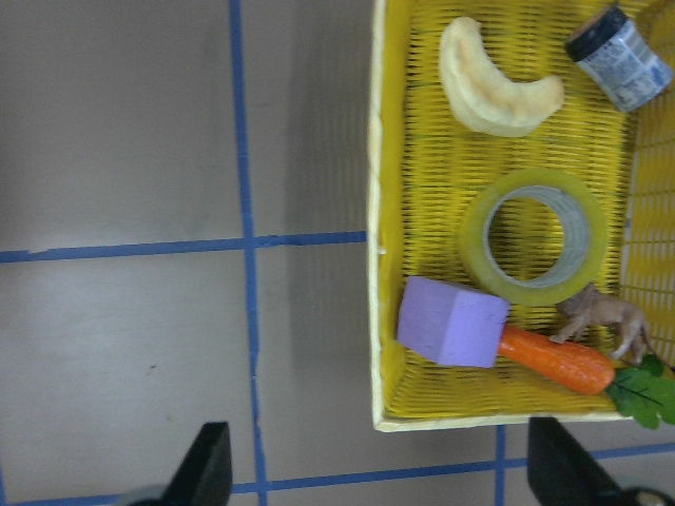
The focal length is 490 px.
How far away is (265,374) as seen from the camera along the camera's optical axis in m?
0.457

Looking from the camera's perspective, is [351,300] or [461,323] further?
[351,300]

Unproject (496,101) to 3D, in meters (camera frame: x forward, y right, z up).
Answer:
(0.391, 0.125, 0.122)

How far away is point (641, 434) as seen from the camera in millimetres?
498

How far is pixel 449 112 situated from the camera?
16.85 inches

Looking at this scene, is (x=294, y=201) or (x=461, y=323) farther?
(x=294, y=201)

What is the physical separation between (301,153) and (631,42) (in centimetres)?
28.0

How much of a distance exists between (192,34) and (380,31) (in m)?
0.161

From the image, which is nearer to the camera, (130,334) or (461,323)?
(461,323)

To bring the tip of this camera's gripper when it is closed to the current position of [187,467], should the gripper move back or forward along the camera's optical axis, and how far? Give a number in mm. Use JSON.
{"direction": "back", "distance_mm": 41}

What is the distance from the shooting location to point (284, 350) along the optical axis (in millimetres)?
455

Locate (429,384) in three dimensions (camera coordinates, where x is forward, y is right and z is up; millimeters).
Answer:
(437, 81, -116)

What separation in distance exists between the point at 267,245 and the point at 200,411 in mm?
170

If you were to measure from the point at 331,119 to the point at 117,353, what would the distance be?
285 mm

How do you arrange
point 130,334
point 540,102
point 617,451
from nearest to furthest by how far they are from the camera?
point 540,102, point 130,334, point 617,451

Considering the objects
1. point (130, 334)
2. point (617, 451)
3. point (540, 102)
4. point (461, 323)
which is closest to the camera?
point (461, 323)

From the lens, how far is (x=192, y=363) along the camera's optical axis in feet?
1.478

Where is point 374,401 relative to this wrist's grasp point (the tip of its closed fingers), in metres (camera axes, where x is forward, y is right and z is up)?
(0.228, 0.016, -0.058)

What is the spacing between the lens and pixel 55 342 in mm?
438

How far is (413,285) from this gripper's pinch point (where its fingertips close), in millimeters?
257

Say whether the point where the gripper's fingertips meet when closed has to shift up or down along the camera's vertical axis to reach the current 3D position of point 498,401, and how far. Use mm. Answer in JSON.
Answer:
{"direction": "down", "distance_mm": 68}

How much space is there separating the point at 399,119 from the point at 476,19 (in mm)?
110

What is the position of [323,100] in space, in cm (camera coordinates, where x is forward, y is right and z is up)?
(42.4, -1.4, 13.4)

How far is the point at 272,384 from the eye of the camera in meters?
0.459

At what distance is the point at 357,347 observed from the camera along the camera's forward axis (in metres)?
0.460

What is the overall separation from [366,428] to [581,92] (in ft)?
1.211

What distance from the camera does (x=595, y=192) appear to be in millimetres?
451
